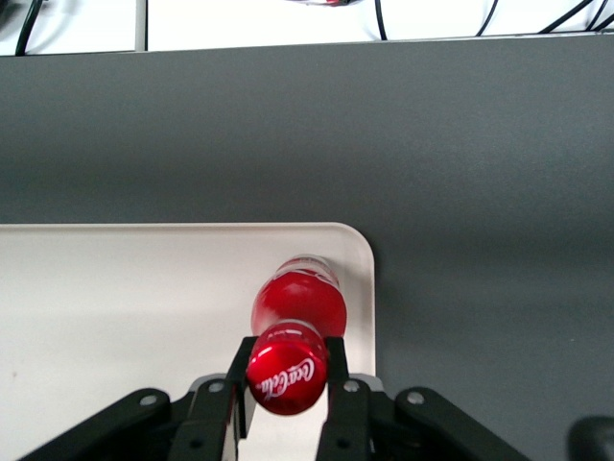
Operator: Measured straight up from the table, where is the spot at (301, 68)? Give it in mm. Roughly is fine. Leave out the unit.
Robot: 0
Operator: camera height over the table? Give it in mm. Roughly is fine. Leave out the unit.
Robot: 317
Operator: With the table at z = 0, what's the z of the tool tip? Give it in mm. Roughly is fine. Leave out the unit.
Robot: 158
